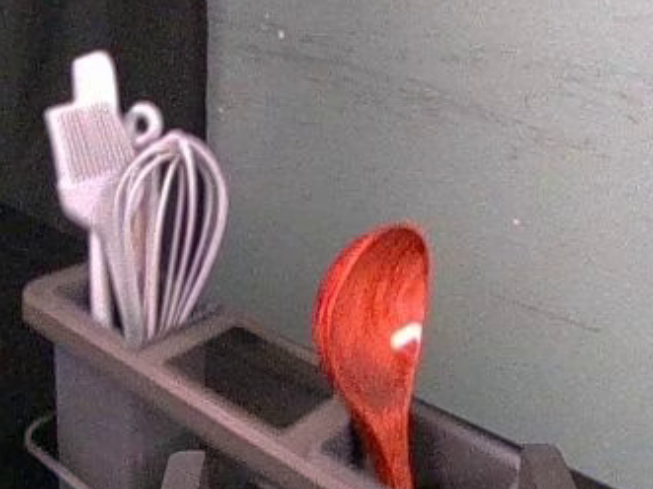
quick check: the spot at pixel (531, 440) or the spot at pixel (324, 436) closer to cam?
The spot at pixel (324, 436)

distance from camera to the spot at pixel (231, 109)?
38.7 in

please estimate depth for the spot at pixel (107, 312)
13.9 in

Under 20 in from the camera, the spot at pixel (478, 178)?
Nope

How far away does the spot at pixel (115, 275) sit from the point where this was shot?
13.3 in

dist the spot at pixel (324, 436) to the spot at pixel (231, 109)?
29.8 in

